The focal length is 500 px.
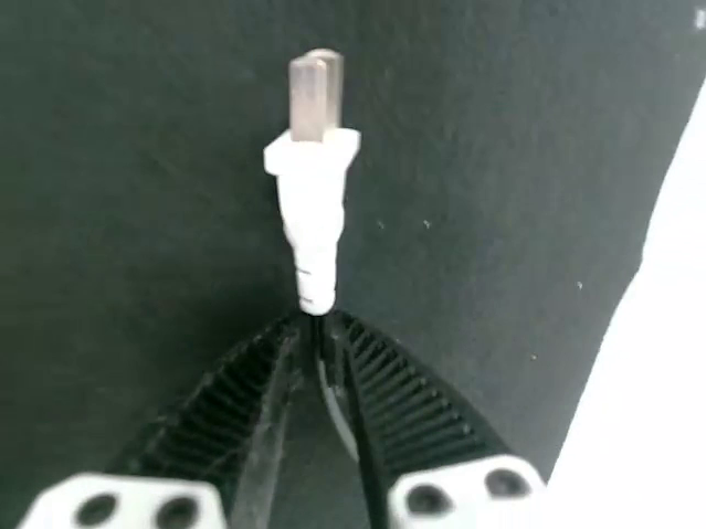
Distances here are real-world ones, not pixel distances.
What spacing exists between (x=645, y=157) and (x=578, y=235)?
5.8cm

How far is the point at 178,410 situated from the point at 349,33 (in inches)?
3.56

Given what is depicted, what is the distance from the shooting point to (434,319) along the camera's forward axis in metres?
0.180

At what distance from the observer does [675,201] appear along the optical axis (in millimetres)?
281

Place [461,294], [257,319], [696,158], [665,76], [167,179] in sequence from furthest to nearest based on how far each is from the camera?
[696,158] → [665,76] → [461,294] → [257,319] → [167,179]

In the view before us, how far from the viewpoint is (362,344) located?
0.115 meters

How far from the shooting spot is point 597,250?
0.240 m

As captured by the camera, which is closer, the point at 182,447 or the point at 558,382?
the point at 182,447

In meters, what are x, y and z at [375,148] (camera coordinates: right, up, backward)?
(0.006, 0.031, -0.135)

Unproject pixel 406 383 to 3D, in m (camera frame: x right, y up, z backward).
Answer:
(0.011, -0.024, -0.103)

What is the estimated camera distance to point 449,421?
94 millimetres

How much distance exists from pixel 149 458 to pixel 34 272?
4.1 centimetres

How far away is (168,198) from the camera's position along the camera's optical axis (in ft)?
0.343

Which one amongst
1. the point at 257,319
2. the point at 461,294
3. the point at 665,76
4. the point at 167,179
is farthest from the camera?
the point at 665,76

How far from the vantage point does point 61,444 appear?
108mm

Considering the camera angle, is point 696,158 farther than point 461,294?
Yes

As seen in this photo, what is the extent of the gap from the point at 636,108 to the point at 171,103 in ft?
0.669

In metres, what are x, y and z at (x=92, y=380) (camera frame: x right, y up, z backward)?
(-0.056, -0.025, -0.107)

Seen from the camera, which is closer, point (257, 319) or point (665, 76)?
point (257, 319)

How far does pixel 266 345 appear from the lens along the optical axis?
0.108 meters

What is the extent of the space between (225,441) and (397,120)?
9.2 cm

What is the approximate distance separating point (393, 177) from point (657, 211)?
20.0 cm

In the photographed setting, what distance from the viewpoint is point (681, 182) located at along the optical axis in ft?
0.910
